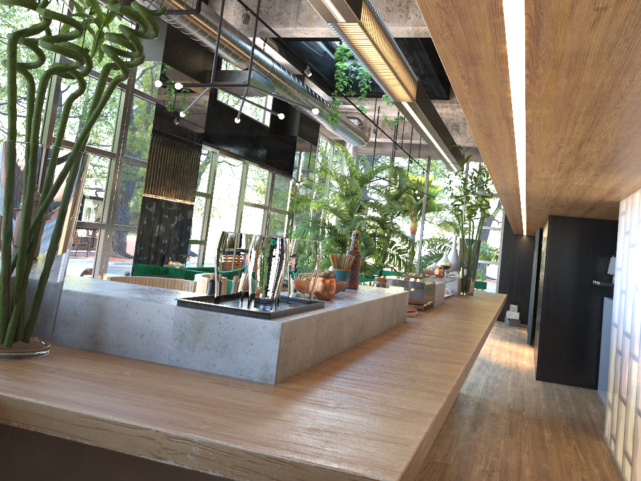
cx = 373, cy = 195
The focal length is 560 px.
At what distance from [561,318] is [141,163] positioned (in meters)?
5.31

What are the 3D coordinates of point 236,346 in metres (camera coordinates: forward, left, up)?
(1.40, 0.34, -0.38)

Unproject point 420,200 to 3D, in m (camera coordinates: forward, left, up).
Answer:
(13.87, -1.18, -0.12)

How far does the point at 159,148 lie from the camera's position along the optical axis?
6.55 metres

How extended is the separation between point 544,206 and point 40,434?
5.26m

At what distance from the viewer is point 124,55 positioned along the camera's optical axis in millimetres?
1415

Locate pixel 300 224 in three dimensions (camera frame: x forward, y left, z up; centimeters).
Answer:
(1017, 133, -52)

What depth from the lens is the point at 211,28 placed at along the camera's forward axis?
244 inches

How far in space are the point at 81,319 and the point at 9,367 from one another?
0.27m

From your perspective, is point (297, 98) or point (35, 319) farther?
point (297, 98)

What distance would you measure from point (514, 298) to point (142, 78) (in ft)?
31.0

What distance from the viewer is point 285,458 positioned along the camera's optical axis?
0.92m

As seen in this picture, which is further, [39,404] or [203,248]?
[203,248]

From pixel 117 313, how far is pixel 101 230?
5.41 meters

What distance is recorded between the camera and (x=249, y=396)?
1242 millimetres

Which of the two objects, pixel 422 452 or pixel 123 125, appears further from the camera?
pixel 123 125

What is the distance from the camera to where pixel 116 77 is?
1.40 meters

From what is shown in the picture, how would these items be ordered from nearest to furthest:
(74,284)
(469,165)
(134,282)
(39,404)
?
1. (39,404)
2. (74,284)
3. (134,282)
4. (469,165)

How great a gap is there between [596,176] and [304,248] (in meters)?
2.67

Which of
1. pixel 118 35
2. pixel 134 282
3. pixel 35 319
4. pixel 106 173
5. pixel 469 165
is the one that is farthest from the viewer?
pixel 469 165

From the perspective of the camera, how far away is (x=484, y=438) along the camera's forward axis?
4392 mm

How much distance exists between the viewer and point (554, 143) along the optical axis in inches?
111

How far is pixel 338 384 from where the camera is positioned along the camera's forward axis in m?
1.42
